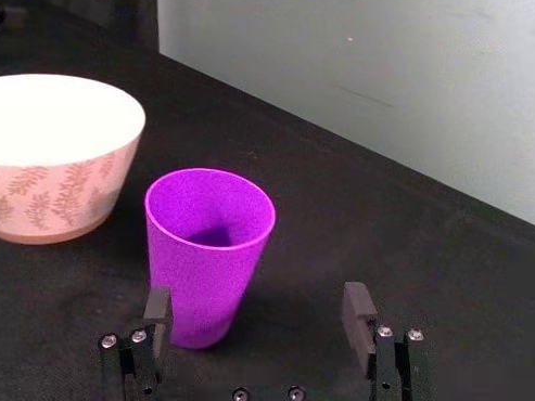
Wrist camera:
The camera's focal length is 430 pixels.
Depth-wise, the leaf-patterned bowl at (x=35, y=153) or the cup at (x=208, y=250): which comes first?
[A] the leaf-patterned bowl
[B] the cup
[B] the cup

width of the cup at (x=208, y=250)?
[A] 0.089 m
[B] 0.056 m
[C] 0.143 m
[B] 0.056 m

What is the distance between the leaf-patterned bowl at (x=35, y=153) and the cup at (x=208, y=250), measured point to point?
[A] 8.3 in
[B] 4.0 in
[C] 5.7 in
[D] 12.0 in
[A] 8.3 in

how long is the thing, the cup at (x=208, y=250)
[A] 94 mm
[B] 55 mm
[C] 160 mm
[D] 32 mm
[A] 94 mm

